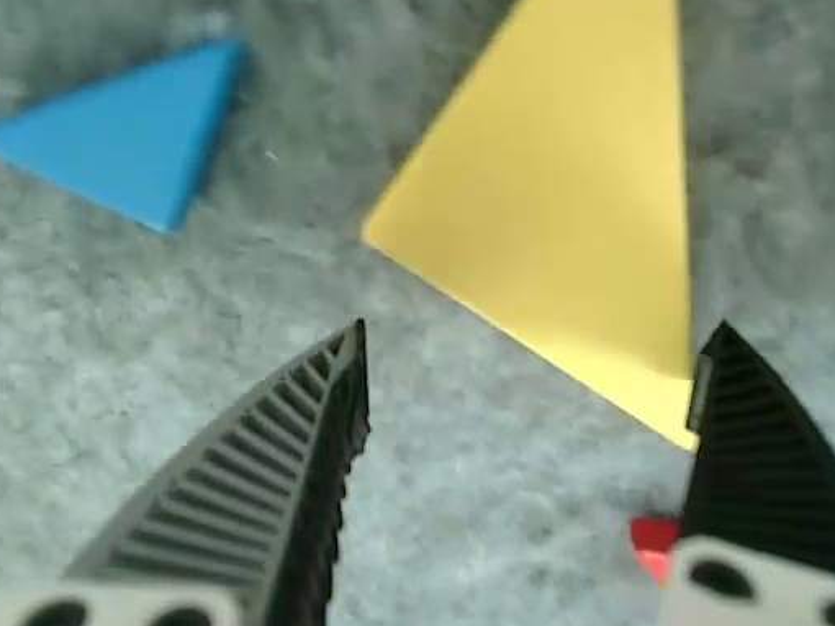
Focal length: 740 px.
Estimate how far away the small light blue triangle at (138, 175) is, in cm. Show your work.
Actual span ≈ 2.6 cm
Edges: (103, 80), (159, 232)
Span in the image = √((159 - 103)² + (232 - 80)²) = 162 px
Depth = focal length × actual span / span in the image = 740 × 2.6 / 162 = 11.9 cm
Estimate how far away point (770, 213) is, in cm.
12.3
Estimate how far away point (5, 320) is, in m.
0.15
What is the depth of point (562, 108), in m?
0.12
